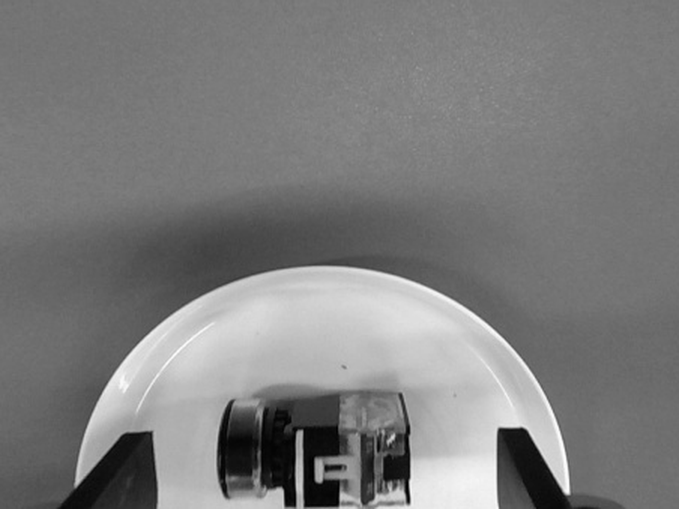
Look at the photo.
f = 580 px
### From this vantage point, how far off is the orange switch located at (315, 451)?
About 20.0 cm.

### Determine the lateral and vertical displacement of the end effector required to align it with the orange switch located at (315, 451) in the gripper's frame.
Left 0.5 cm; down 2.1 cm.

